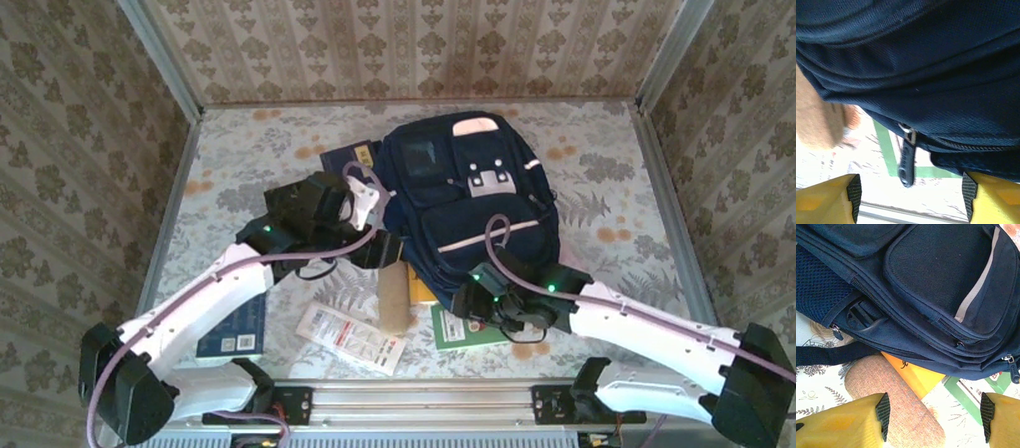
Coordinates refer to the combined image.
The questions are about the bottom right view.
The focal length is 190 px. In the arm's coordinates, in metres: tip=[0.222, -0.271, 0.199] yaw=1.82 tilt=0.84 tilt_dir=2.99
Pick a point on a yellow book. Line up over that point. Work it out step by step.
Yellow book: at (913, 376)
Where the gripper would land: (881, 395)
Offset right in the image ≈ 0.041 m
Offset up in the image ≈ 0.026 m
Image right, in the arm's axes = (cos(yaw), sin(yaw)) = (cos(1.82), sin(1.82)) = (-0.247, 0.969)
Image up, in the arm's axes = (-sin(yaw), cos(yaw)) = (-0.969, -0.247)
Move = offset right · image right + offset up · image up = 0.041 · (-0.247, 0.969) + 0.026 · (-0.969, -0.247) = (-0.035, 0.033) m
Target = tip + move = (0.222, -0.271) + (-0.035, 0.033) = (0.187, -0.238) m
Length of the move = √((-0.035)² + 0.033²) = 0.048 m
Already lined up (within 0.02 m)? 0.048 ≥ 0.02, so no
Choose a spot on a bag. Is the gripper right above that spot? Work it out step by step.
Bag: at (935, 280)
Where the gripper would land: (881, 395)
Offset right in the image ≈ 0.036 m
Offset up in the image ≈ 0.125 m
Image right, in the arm's axes = (cos(yaw), sin(yaw)) = (cos(1.82), sin(1.82)) = (-0.247, 0.969)
Image up, in the arm's axes = (-sin(yaw), cos(yaw)) = (-0.969, -0.247)
Move = offset right · image right + offset up · image up = 0.036 · (-0.247, 0.969) + 0.125 · (-0.969, -0.247) = (-0.130, 0.004) m
Target = tip + move = (0.222, -0.271) + (-0.130, 0.004) = (0.092, -0.267) m
Length of the move = √((-0.130)² + 0.004²) = 0.130 m
Lined up (within 0.02 m)? 0.130 ≥ 0.02, so no
